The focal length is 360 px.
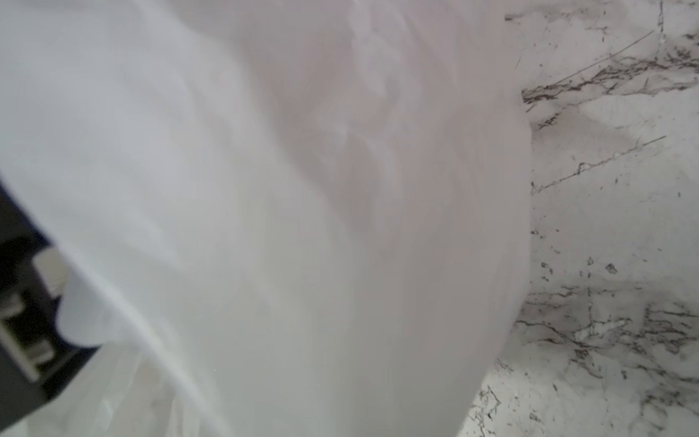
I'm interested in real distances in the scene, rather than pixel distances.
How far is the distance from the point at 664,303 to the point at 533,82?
0.399ft

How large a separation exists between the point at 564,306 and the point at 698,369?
0.06 metres

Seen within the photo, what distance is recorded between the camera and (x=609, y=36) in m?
0.17

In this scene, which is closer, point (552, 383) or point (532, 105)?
point (552, 383)

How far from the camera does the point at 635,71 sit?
0.17 metres

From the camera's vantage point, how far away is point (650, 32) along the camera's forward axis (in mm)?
168

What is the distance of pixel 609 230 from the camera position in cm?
16.2

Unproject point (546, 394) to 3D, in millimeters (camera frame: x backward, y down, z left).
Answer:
(-163, 78, -94)

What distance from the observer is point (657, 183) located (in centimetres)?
15.7

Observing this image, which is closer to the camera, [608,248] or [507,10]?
[608,248]

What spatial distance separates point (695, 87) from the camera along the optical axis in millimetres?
156

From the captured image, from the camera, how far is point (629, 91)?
167 mm

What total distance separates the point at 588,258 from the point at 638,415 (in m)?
0.07

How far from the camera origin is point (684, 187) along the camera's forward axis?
152 mm

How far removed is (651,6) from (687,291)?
13.9cm

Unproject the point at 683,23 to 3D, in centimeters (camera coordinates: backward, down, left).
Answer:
(-16.2, -9.5, -17.5)

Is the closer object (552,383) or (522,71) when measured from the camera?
(552,383)

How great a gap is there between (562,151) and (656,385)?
0.11 meters

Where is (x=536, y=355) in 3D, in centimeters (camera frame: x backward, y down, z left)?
(-16.7, 6.2, -9.2)

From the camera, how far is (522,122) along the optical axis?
188 mm

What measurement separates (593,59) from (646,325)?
0.13 meters
